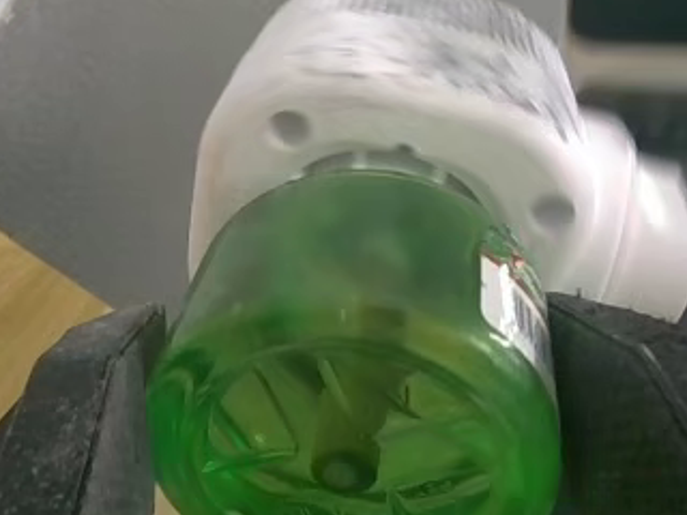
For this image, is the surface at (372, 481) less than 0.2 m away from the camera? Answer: yes
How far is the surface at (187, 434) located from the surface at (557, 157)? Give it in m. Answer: 0.061 m or so.
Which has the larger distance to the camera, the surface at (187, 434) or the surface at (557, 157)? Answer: The more distant is the surface at (557, 157).
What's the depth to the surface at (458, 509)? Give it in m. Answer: Maybe 0.090 m.
